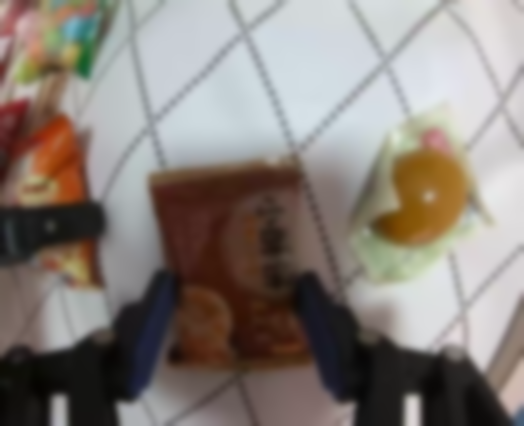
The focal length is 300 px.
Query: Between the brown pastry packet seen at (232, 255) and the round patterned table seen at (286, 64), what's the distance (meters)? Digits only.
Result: 0.084
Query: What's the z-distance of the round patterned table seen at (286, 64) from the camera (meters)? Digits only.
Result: 0.122
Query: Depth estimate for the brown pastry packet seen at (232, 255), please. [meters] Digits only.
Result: 0.111
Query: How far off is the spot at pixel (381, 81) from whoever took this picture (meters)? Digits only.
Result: 0.114
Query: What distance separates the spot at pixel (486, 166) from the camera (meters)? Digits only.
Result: 0.112
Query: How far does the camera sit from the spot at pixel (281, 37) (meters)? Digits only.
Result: 0.121
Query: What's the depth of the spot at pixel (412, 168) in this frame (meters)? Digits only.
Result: 0.109
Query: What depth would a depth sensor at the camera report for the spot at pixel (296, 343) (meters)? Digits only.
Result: 0.112
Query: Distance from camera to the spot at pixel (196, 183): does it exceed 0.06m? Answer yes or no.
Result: yes
